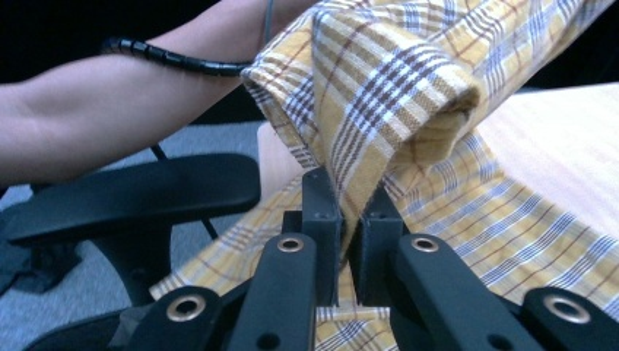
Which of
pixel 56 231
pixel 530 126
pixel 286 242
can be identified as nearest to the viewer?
pixel 286 242

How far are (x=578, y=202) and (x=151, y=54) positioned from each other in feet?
1.382

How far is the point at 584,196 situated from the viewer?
0.326 metres

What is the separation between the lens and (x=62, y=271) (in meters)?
1.008

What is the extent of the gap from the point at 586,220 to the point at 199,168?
1.319 feet

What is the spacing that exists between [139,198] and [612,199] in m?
0.489

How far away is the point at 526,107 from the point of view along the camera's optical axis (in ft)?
1.526

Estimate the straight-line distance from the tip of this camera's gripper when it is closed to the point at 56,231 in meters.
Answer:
0.331

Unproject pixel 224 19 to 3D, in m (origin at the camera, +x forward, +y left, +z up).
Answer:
(0.256, 0.069, 0.126)

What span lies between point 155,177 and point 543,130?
0.493 metres

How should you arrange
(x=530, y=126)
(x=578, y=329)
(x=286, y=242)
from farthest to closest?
(x=530, y=126) → (x=286, y=242) → (x=578, y=329)

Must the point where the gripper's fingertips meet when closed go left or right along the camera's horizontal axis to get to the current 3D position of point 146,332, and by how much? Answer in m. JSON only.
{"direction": "left", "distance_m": 0.037}

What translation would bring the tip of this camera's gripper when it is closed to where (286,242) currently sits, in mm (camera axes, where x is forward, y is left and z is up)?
(-36, 14, -10)

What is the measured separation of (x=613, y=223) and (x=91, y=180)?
0.540m

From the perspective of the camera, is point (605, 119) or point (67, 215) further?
point (605, 119)

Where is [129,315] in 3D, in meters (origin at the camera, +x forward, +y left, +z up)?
(0.350, 0.200, -0.155)

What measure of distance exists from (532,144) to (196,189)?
0.410 m

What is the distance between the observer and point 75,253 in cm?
107.5

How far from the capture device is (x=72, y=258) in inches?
41.55

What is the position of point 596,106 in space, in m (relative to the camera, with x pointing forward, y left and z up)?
(0.463, -0.422, 0.101)

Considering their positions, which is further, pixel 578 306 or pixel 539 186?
pixel 539 186

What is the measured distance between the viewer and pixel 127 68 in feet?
0.793

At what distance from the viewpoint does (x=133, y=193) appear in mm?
340

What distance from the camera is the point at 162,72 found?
0.819 feet

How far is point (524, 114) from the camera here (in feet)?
1.474

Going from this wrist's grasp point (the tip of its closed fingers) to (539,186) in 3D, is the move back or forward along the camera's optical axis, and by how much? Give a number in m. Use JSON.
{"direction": "forward", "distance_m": 0.227}

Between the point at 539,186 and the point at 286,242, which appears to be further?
the point at 539,186
